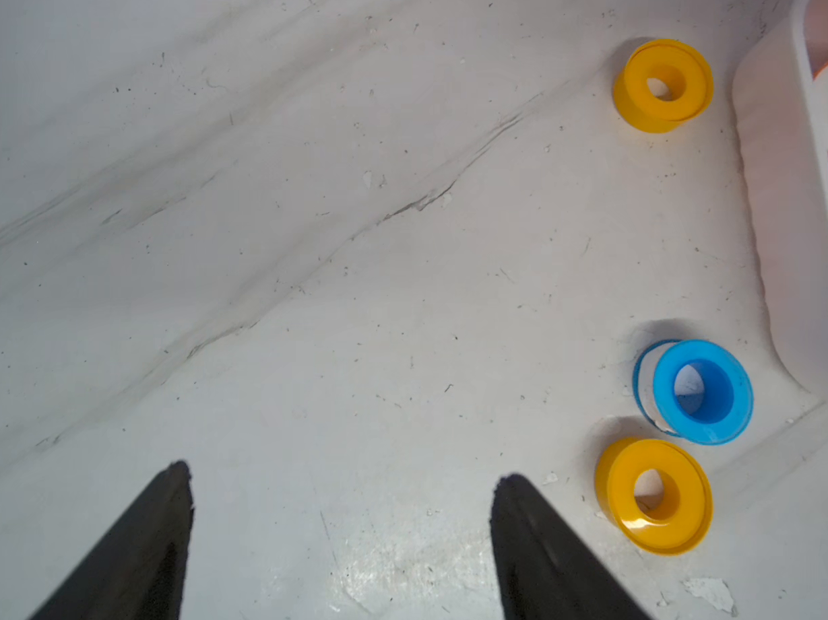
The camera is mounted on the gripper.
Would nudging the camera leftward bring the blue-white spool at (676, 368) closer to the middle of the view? no
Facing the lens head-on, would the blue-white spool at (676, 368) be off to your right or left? left
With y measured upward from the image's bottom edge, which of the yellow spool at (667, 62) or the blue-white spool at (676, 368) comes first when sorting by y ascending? the blue-white spool
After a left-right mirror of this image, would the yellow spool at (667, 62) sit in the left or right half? left
